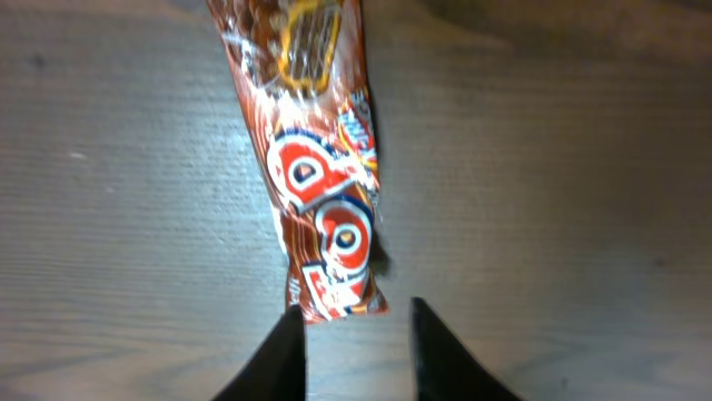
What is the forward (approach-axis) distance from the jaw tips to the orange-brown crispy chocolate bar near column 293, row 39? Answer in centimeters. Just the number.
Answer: 4.3
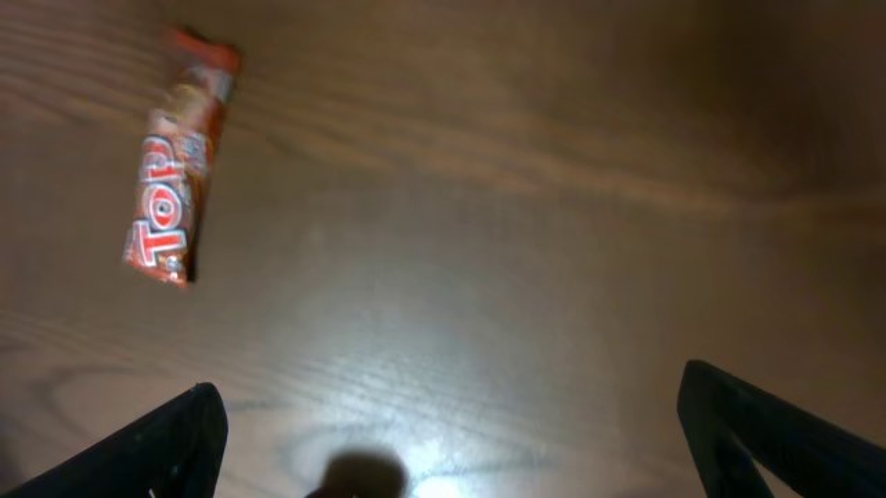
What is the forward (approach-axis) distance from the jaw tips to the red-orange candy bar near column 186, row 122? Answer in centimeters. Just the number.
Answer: 24.9
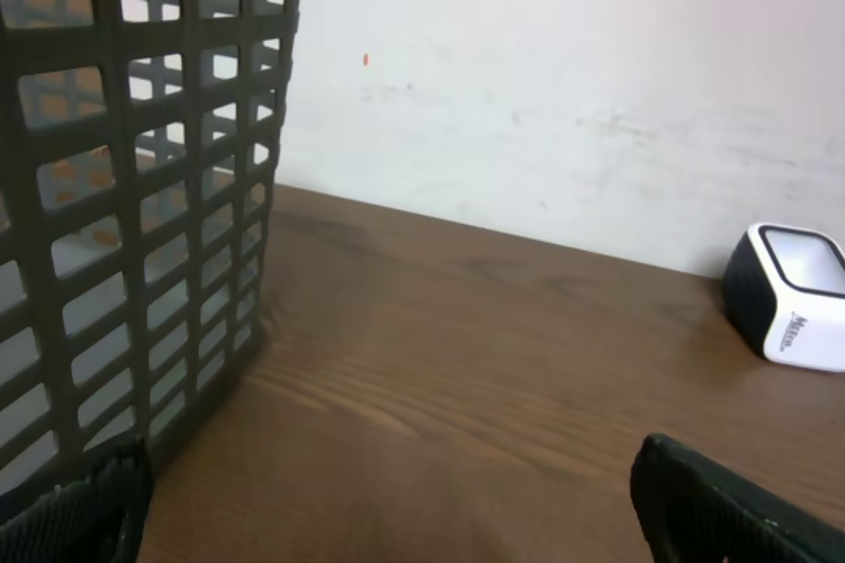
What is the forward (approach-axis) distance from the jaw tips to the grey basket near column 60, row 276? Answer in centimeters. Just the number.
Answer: 7.0
